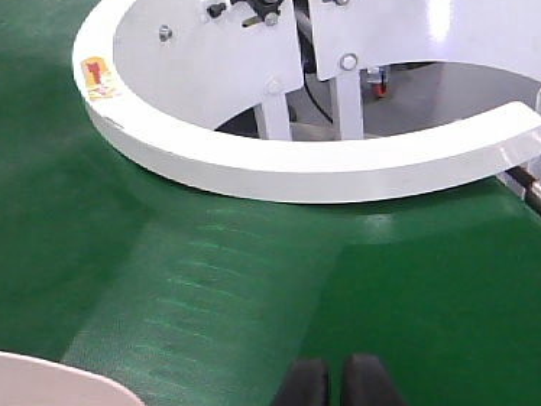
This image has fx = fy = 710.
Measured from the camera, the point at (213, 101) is 97.5 cm away.
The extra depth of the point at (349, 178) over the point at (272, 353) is 8.1 cm.
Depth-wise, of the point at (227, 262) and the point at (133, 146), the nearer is the point at (227, 262).
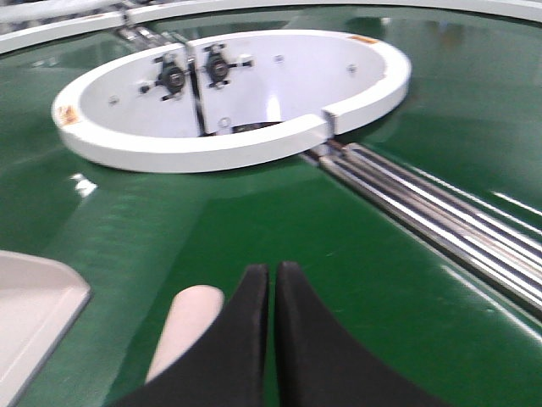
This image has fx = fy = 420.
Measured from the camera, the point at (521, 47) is 94.0 cm away.
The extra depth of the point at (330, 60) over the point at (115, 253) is 53.5 cm.
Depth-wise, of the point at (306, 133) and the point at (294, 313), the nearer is the point at (294, 313).
